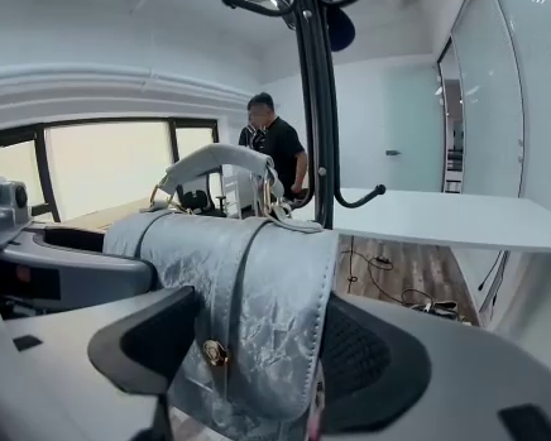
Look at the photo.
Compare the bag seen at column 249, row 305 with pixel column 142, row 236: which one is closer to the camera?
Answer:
bag seen at column 249, row 305
